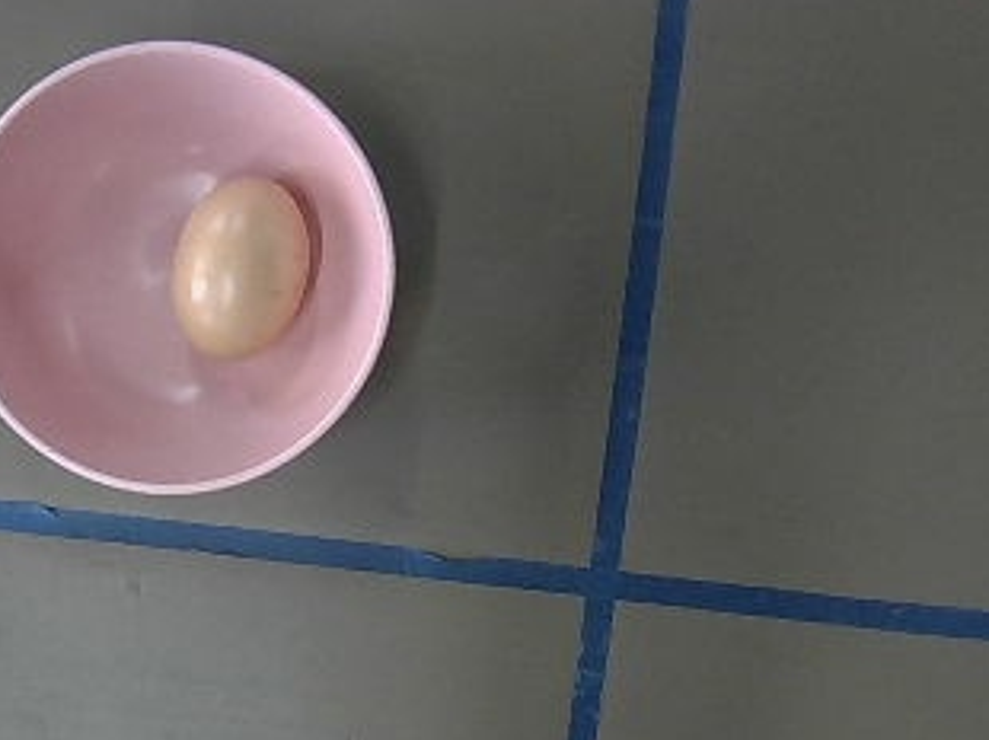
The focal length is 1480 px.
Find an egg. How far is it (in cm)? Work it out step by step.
Pixel: (240, 263)
Opposite edges: (242, 180), (242, 355)
Apparent size = 355 - 180 = 175 px
Actual size ~ 5.5 cm
Depth = focal length * actual size / apparent size = 1480 * 5.5 / 175 = 46.5 cm
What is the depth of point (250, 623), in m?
0.50
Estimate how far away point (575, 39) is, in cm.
48.2
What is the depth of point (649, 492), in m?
0.49
